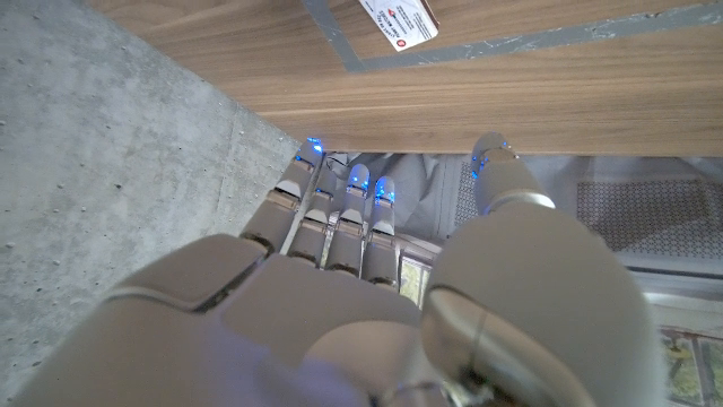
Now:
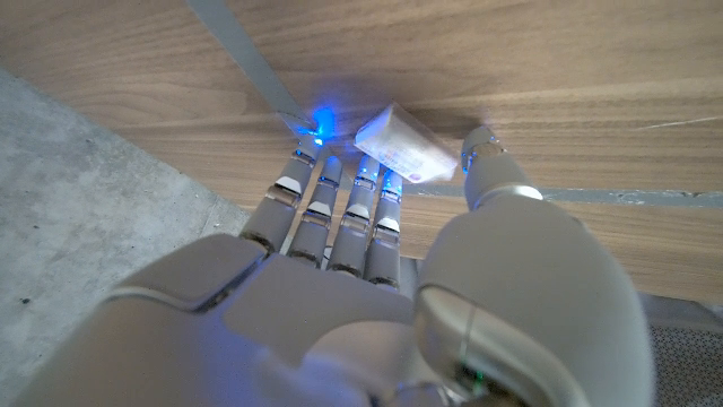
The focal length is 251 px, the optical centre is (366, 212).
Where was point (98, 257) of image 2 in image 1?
[158, 155]
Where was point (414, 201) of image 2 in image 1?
[415, 75]
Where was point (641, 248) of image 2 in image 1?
[620, 94]
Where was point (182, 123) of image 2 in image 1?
[204, 14]
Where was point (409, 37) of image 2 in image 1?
out of view
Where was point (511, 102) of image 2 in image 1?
out of view
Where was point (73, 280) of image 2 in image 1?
[145, 173]
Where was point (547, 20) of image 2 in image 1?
out of view
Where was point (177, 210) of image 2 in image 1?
[207, 117]
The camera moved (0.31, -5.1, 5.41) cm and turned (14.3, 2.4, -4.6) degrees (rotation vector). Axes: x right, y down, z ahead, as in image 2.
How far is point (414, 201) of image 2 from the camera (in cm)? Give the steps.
Match in image 1: (415, 75)
Lens distortion: small, but non-square pixels can throw off triangulation
Estimated depth: about 24.3 cm
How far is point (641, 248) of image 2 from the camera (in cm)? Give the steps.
Match in image 1: (620, 94)
Lens distortion: small, but non-square pixels can throw off triangulation
Estimated depth: about 22.2 cm
